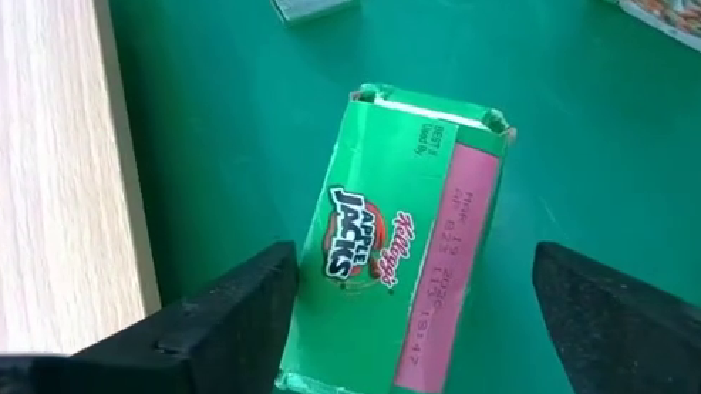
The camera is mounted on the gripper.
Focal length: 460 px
[request] what is distance of point (383, 374) to the camera
Reply in plain English.
[reply] 10.2 cm, roughly.
[request] what is distance of point (265, 118) to the camera
Reply in plain English.
[reply] 24.1 cm, roughly.
[request] what is distance of point (332, 337) to the camera
Reply in plain English.
[reply] 10.4 cm, roughly.
[request] what is distance of point (228, 232) to the camera
Reply in plain English.
[reply] 23.8 cm, roughly.
[request] what is distance of point (36, 19) to the camera
Reply in plain English.
[reply] 21.6 cm, roughly.
